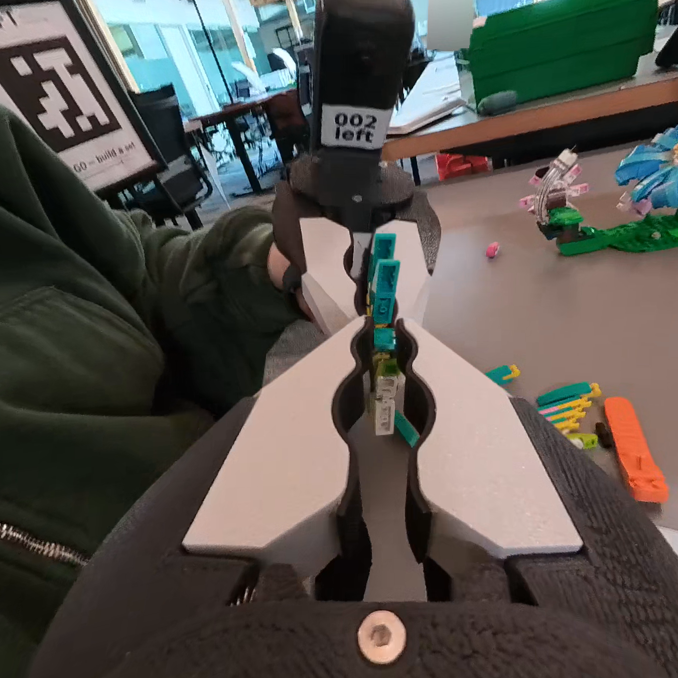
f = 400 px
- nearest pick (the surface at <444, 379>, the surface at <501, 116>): the surface at <444, 379>
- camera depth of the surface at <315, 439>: 0.085 meters
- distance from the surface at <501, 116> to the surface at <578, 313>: 0.469 meters
